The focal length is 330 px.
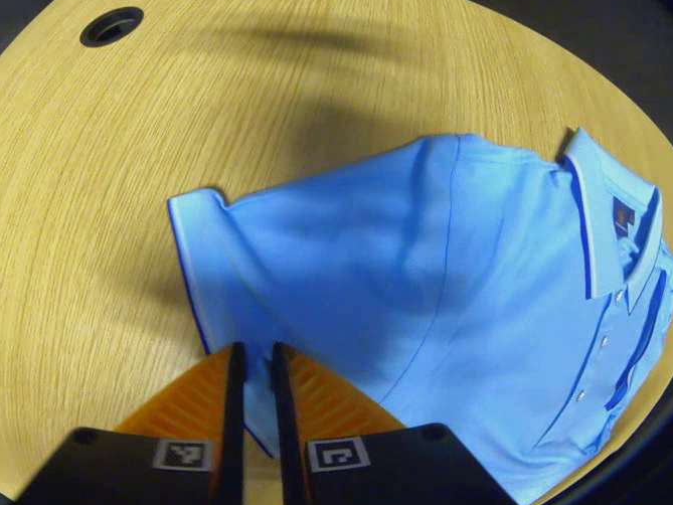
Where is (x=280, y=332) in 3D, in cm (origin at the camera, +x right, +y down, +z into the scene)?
(-2.5, 4.2, 14.4)

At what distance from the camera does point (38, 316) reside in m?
0.118

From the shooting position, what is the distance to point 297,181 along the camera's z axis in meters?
0.148

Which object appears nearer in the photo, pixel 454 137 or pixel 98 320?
pixel 98 320

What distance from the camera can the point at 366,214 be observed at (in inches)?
5.98

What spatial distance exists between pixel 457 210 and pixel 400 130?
5.6cm

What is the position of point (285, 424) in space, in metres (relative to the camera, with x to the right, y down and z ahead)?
(-0.012, 0.061, 0.087)

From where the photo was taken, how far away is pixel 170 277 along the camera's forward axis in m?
0.135

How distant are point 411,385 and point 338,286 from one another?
72 mm

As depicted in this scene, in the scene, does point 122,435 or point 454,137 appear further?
point 454,137

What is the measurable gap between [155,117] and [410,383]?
20.7 centimetres

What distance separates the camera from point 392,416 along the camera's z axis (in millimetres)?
93

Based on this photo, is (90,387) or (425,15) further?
(425,15)

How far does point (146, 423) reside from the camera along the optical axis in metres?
0.073

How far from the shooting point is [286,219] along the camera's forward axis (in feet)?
0.481

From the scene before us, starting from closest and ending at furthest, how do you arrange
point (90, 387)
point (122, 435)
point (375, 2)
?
1. point (122, 435)
2. point (90, 387)
3. point (375, 2)

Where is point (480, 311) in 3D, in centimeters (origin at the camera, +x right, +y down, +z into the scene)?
(7.8, 3.6, 15.7)

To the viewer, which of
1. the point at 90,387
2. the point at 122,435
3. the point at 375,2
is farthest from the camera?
the point at 375,2

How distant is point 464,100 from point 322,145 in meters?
0.100

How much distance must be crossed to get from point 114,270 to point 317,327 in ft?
0.339

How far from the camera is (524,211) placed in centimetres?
16.0

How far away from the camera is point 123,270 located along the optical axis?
0.423 ft

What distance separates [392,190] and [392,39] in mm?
119
